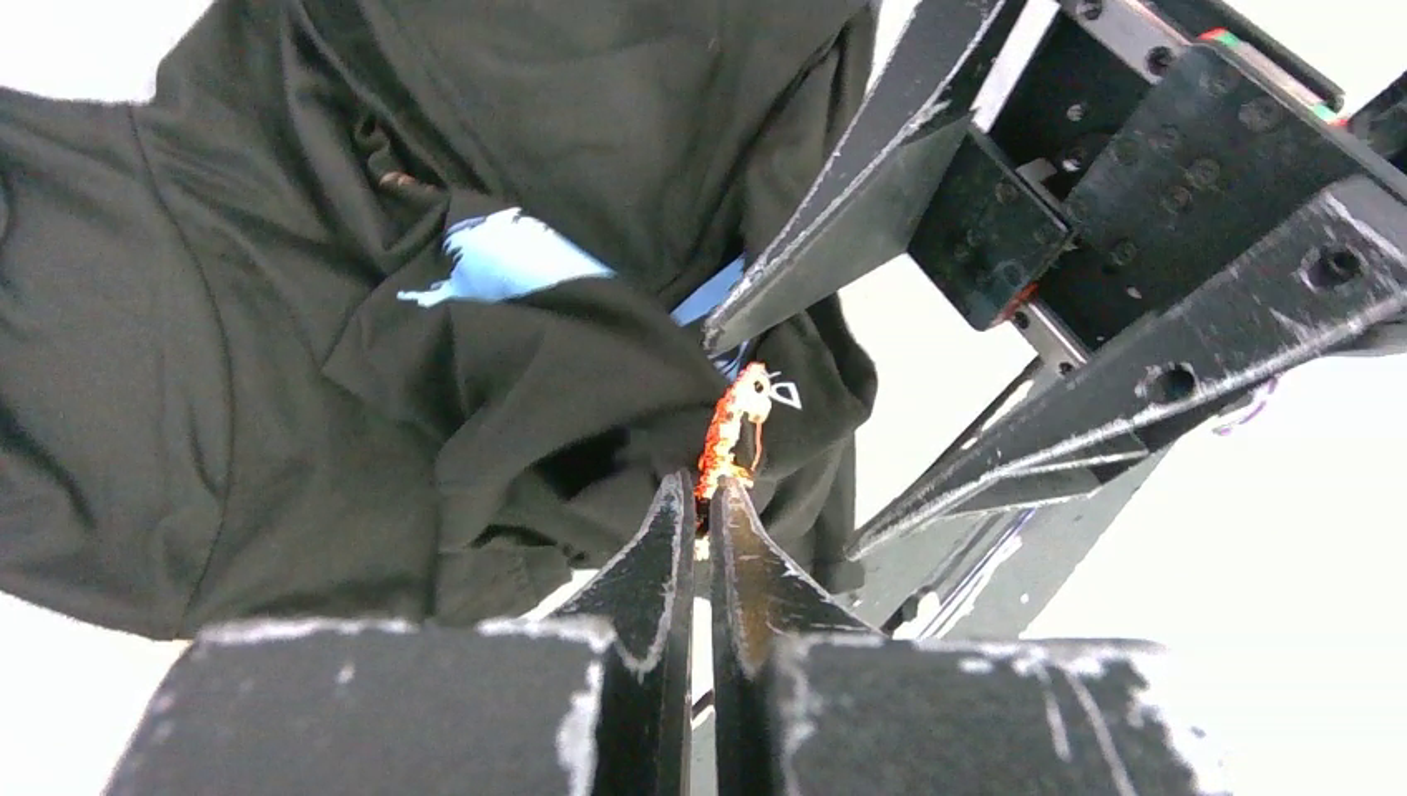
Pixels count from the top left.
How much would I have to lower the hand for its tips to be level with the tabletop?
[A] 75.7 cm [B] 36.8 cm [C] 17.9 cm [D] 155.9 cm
[C] 17.9 cm
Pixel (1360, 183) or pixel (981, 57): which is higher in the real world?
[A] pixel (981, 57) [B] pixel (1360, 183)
[B] pixel (1360, 183)
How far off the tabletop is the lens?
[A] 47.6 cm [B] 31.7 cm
[B] 31.7 cm
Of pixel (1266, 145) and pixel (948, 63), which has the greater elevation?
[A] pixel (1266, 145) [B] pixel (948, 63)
[A] pixel (1266, 145)
